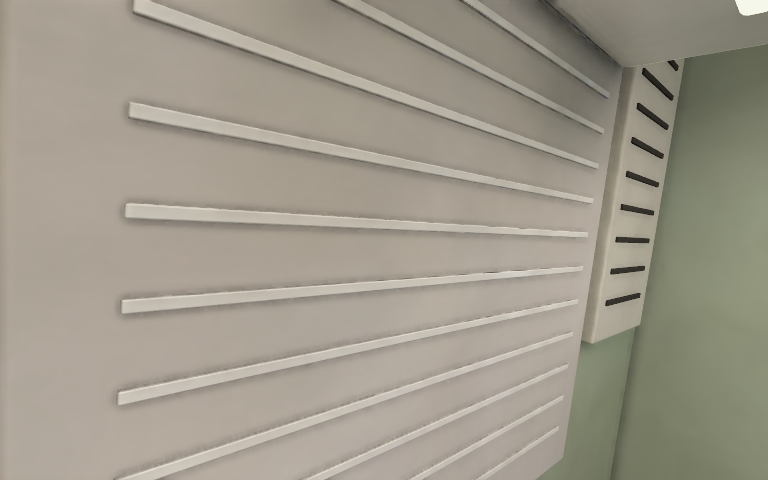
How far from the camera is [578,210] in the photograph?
80.8 cm

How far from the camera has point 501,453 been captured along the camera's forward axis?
735 millimetres

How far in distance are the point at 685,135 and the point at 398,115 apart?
59.84 inches

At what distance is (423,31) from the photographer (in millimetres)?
463

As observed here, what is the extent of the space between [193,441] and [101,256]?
0.601ft

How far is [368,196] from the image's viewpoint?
444 mm

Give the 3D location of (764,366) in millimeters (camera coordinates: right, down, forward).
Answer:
(1256, 418, 1301)

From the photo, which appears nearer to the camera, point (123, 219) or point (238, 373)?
point (123, 219)

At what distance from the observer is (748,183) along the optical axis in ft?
4.39

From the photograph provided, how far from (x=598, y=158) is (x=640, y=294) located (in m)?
0.84

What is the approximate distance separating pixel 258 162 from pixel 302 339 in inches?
7.29

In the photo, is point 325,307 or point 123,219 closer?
point 123,219

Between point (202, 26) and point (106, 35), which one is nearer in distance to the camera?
point (106, 35)

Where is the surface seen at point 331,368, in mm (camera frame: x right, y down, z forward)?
(-59, 144, 443)

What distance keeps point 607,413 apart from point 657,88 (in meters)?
1.17

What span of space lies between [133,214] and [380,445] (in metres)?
0.40

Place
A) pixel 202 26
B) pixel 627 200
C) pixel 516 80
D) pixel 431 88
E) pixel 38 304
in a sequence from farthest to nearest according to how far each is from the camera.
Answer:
pixel 627 200
pixel 516 80
pixel 431 88
pixel 202 26
pixel 38 304

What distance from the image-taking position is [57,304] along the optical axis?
0.28 meters

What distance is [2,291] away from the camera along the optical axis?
257mm

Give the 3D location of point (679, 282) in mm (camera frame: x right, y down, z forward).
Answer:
(1107, 159, 1476)

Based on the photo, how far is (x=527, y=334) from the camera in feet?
2.42

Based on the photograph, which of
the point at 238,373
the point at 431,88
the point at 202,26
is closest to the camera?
the point at 202,26

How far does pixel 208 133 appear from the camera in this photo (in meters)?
0.32
